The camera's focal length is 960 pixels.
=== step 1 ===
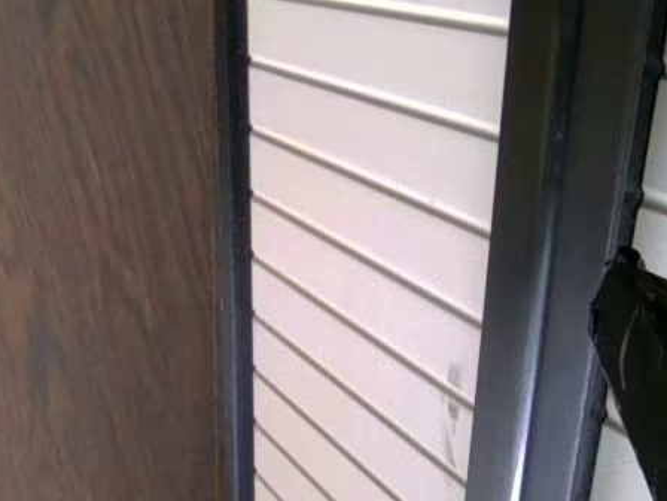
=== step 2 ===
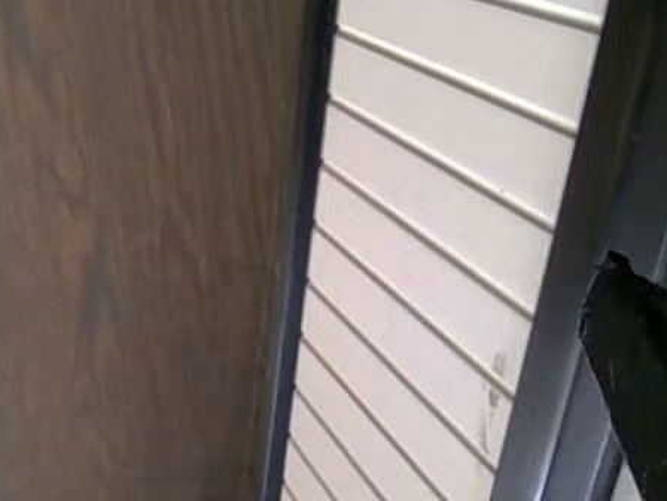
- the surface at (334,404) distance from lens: 318 mm
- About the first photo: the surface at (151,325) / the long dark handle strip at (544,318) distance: 286 mm
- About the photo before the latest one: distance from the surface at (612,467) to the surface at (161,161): 278 mm
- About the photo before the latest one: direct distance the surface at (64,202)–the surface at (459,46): 238 mm
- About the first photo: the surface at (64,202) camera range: 400 mm
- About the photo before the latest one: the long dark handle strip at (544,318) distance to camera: 182 mm
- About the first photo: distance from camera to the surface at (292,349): 303 mm
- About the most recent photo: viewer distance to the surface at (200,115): 420 mm
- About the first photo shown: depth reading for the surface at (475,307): 216 mm
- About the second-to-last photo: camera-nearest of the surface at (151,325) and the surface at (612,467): the surface at (612,467)
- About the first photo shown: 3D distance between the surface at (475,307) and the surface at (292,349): 99 mm
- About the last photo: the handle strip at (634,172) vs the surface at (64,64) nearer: the handle strip at (634,172)
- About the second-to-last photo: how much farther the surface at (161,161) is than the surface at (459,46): 209 mm
